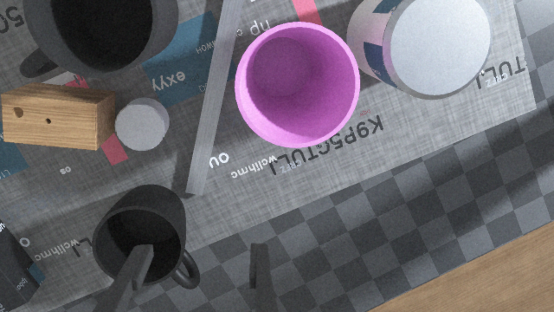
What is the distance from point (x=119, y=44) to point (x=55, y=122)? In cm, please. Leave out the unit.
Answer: 8
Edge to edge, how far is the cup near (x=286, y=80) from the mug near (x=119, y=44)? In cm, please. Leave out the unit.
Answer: 5
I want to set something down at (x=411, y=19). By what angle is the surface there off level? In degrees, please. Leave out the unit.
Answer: 0
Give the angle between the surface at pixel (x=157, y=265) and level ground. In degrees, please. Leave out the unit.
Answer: 85
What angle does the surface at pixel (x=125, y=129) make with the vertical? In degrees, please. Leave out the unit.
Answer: 90
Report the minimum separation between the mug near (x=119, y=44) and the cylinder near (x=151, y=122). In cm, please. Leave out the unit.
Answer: 3
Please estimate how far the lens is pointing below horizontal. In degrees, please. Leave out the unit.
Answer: 71
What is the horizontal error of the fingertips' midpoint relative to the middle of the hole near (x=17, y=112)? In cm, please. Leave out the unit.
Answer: 15
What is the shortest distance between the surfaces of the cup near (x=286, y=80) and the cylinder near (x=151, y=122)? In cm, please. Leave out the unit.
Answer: 8
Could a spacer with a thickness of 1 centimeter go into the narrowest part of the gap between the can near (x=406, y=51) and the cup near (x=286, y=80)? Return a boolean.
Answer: True
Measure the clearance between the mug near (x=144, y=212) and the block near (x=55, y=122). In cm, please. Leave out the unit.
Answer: 5
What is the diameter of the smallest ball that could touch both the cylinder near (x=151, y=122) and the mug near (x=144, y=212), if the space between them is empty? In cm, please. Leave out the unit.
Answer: 4
